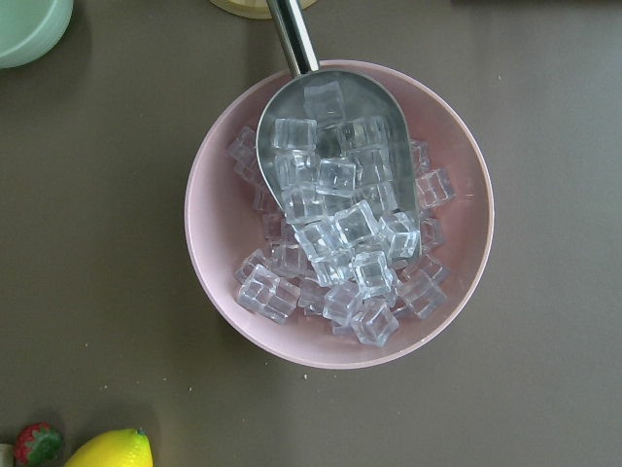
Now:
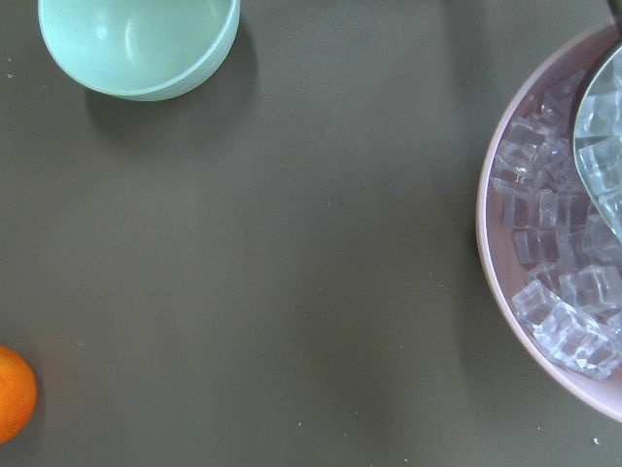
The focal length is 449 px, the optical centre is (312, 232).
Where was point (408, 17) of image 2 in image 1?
[217, 32]
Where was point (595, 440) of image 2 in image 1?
[305, 376]
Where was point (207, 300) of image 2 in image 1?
[24, 240]
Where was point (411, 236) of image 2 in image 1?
hidden
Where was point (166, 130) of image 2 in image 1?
[7, 94]
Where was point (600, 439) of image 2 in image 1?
[308, 375]
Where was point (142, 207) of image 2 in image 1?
out of view
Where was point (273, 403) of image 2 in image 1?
[68, 328]
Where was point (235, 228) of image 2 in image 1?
[55, 184]
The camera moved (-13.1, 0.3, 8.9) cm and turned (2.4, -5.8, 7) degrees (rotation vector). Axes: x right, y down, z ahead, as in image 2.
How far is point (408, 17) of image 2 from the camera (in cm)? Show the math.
In image 1: (217, 32)
Lens distortion: small
Corrected for the turn = (217, 32) rotated by (-2.4, 5.8, -7) degrees = (243, 67)
Disparity in x = 243 - 408 = -165 px
Pixels from centre = 243 - 312 = -69 px
Depth = (focal length · move right - pixels from centre · move ahead) / disparity = (449 · (-13.1) - (-69) · 8.9) / (-165) = (-5881.9 - (-614.1)) / (-165) = -5267.8 / (-165) = 31.9 cm
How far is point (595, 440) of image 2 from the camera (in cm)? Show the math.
In image 1: (305, 376)
Lens distortion: small
Corrected for the turn = (305, 376) rotated by (-2.4, 5.8, -7) degrees = (370, 395)
Disparity in x = 370 - 595 = -225 px
Pixels from centre = 370 - 312 = 58 px
Depth = (focal length · move right - pixels from centre · move ahead) / disparity = (449 · (-13.1) - 58 · 8.9) / (-225) = (-5881.9 - 516.2) / (-225) = -6398.1 / (-225) = 28.4 cm
